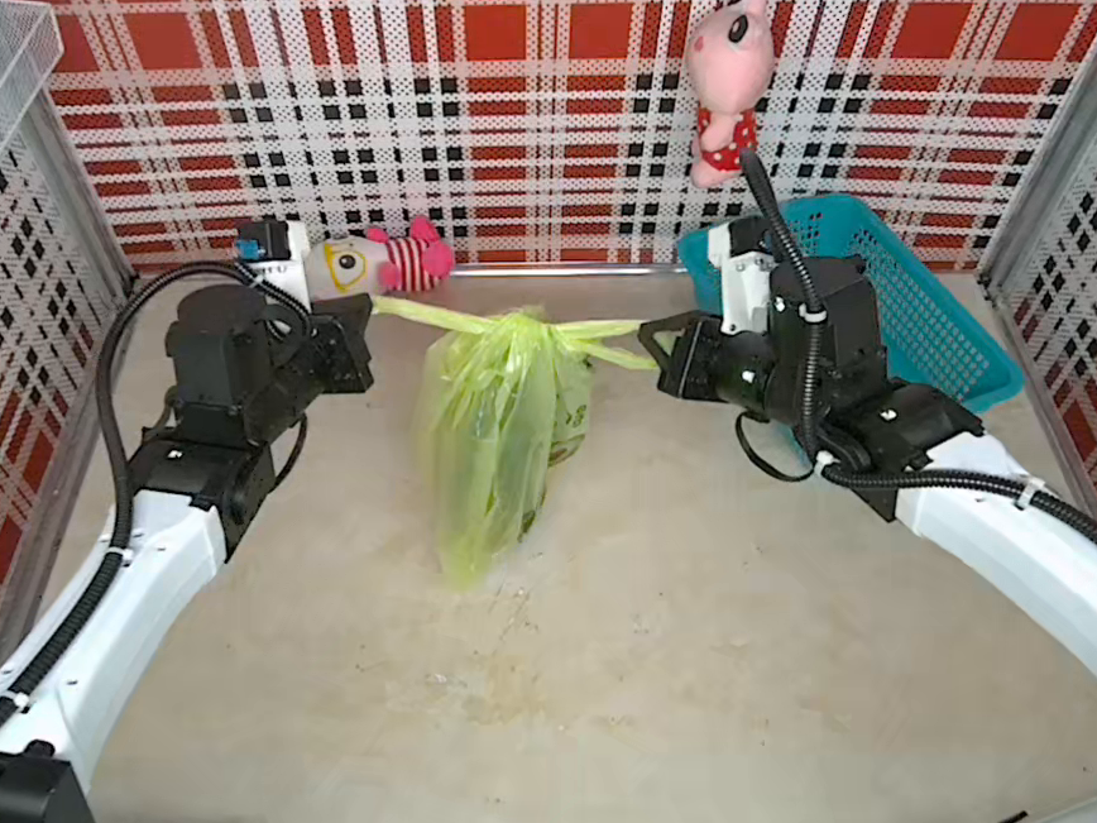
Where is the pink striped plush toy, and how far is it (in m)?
(413, 266), 1.166 m
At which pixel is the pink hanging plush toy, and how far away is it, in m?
(729, 48), 0.929 m
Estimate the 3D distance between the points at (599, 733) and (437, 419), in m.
0.329
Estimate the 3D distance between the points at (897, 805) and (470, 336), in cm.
56.6
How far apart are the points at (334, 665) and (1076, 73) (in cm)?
102.9
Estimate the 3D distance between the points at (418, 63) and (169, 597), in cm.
70.2
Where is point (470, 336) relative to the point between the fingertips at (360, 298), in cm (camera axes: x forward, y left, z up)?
0.6, -9.6, -3.3
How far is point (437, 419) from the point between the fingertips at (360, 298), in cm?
12.9
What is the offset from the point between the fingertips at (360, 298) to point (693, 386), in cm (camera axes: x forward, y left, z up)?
-9.6, -27.3, -7.4
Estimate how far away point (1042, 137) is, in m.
1.109
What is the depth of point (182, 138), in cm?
111.3
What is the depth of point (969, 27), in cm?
100.6
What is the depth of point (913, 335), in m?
1.114
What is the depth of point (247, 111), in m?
1.089
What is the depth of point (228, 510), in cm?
59.2
